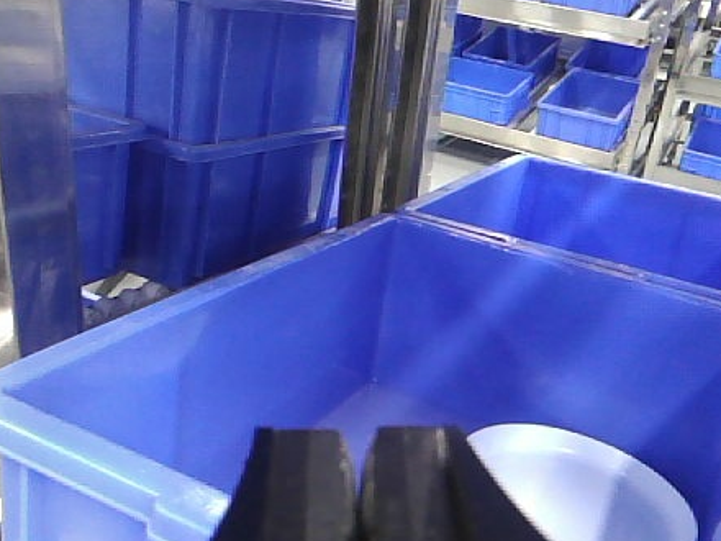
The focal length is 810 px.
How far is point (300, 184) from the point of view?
3.305ft

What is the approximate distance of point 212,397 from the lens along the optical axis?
0.53 meters

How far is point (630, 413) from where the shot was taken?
2.225 feet

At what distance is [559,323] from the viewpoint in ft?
2.26

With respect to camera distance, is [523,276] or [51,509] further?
[523,276]

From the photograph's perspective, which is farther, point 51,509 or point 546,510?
point 546,510

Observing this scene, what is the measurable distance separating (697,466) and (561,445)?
0.11 m

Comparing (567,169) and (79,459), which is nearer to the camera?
(79,459)

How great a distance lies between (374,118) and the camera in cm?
98.9

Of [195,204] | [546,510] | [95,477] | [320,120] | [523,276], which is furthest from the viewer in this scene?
[320,120]

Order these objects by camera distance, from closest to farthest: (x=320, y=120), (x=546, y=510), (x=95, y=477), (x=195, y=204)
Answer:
(x=95, y=477) → (x=546, y=510) → (x=195, y=204) → (x=320, y=120)

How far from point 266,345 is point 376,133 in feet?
1.58

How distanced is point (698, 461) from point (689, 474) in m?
0.01

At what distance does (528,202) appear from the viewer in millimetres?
1156

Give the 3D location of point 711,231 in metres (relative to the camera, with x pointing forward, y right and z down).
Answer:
(1.069, 0.455, -0.050)

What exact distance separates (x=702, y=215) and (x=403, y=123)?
16.07 inches

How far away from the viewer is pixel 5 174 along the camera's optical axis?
466 millimetres

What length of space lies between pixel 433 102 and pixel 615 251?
0.33 meters

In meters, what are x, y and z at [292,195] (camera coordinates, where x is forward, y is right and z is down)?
(0.996, -0.083, -0.092)

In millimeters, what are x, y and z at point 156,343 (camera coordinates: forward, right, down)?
(468, -117, 42)

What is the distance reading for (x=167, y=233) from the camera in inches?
33.49

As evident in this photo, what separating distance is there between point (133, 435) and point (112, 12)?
50.5cm

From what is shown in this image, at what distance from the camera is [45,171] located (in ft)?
1.60
